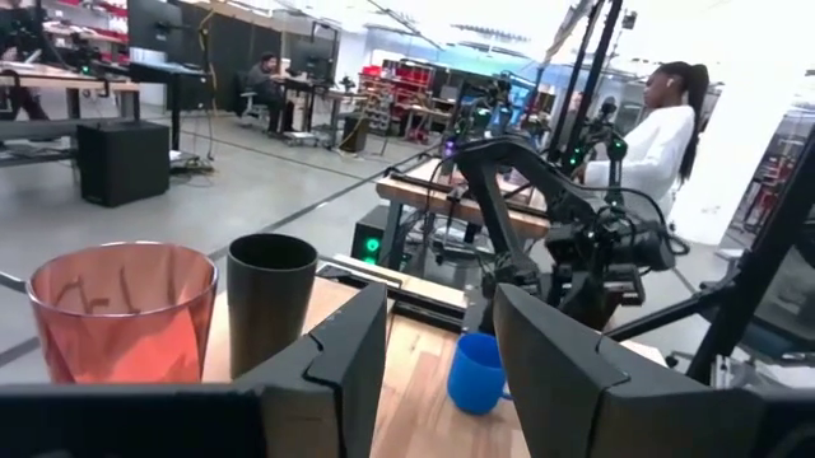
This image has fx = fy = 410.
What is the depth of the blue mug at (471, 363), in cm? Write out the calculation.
True span ≈ 11.6 cm
Endpoints: (464, 335), (484, 413)
Apparent span = √((484 − 464)² + (413 − 335)²) = 81 px
Depth = focal length × true span ÷ apparent span = 410 × 11.6 ÷ 81 = 58.7 cm
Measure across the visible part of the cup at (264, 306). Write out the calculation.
True span ≈ 6.6 cm
Endpoints: (228, 306), (307, 306)
Apparent span = 307 − 228 = 79 px
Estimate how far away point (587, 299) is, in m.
0.617
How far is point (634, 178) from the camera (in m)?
1.763
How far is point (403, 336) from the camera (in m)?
0.767
